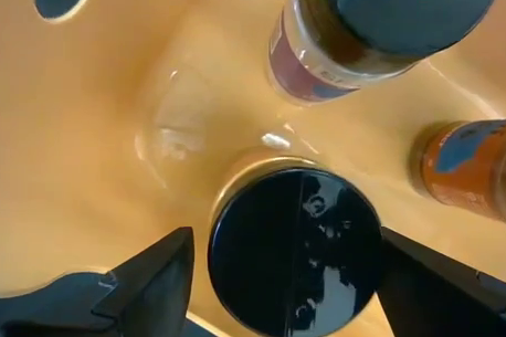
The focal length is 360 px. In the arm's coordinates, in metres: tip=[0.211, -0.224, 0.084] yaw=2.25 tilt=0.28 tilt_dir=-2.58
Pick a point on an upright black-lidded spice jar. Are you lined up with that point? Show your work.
Upright black-lidded spice jar: pixel (293, 253)
Where the gripper would land: (291, 244)
Gap right in the picture ≈ -0.001 m
Gap up in the picture ≈ 0.001 m
Picture right, in the arm's axes = (cos(yaw), sin(yaw)) = (cos(2.25), sin(2.25)) = (-0.628, 0.778)
Picture up, in the arm's axes = (-sin(yaw), cos(yaw)) = (-0.778, -0.628)
Move = gap right · picture right + gap up · picture up = -0.001 · (-0.628, 0.778) + 0.001 · (-0.778, -0.628) = (0.000, -0.001) m
Goal = tip + move = (0.211, -0.224) + (0.000, -0.001) = (0.211, -0.225) m
Length of the move = √(0.000² + (-0.001)²) = 0.001 m
Lined up (within 0.02 m)? 0.001 < 0.02, so yes
